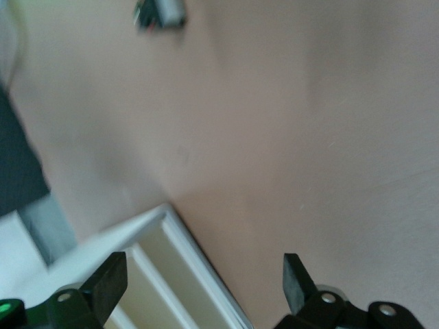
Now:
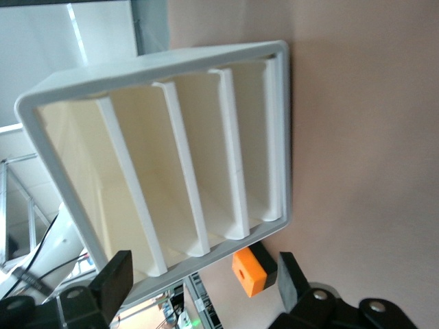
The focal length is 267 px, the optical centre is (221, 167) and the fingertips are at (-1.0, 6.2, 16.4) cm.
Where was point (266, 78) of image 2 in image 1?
[168, 233]
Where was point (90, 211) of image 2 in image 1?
out of view
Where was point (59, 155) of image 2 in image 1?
out of view
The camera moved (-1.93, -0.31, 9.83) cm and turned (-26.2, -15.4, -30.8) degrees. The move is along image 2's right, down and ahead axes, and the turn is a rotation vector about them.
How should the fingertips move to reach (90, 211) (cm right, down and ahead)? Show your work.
In image 1: out of view, so can't triangulate
Depth by eye: about 29.1 cm
Right of the camera: about -14.4 cm
Down from the camera: about 4.9 cm
Offset = (right, down, depth) - fingertips = (-14.4, 4.9, 29.1) - (-1.0, 6.2, 16.4) = (-13.4, -1.3, 12.7) cm
Would closing now pinch that exact spot? no
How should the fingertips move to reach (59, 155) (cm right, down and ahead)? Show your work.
In image 1: out of view, so can't triangulate
Depth by eye: about 25.1 cm
Right of the camera: about -15.4 cm
Down from the camera: about -1.1 cm
Offset = (right, down, depth) - fingertips = (-15.4, -1.1, 25.1) - (-1.0, 6.2, 16.4) = (-14.4, -7.3, 8.7) cm
Would closing now pinch that exact spot? no
